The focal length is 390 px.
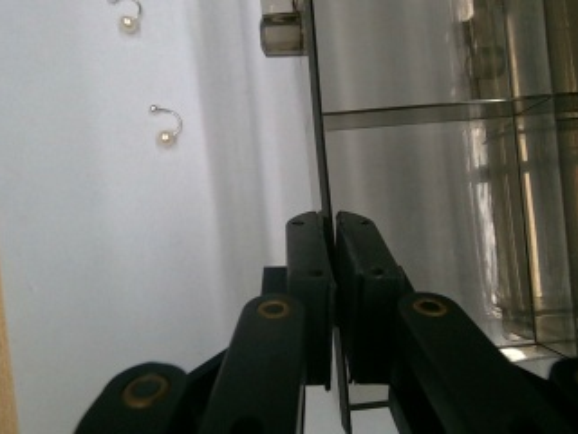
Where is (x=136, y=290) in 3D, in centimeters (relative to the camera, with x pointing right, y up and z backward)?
(-5.6, -2.7, -14.5)

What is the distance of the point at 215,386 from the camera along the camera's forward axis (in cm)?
5.3

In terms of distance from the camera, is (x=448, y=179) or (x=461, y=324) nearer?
(x=461, y=324)

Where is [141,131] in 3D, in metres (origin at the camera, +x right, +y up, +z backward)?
(-0.054, 0.032, -0.145)

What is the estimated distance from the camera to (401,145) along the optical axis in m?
0.155

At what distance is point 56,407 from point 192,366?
0.165 feet

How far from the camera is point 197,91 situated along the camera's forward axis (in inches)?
5.80

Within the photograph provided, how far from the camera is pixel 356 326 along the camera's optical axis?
0.078m

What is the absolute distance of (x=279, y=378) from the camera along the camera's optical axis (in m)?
0.055

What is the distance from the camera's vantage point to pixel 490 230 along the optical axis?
15.9 cm

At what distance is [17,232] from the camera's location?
141 millimetres

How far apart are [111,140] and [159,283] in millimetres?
55

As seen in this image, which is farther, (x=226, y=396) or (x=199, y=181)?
(x=199, y=181)

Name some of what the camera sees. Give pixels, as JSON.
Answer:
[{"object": "drawer", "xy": [320, 136]}]

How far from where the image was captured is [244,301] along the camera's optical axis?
149 mm

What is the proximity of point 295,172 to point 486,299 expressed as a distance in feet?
0.307

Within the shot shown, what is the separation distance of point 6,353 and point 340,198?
136mm
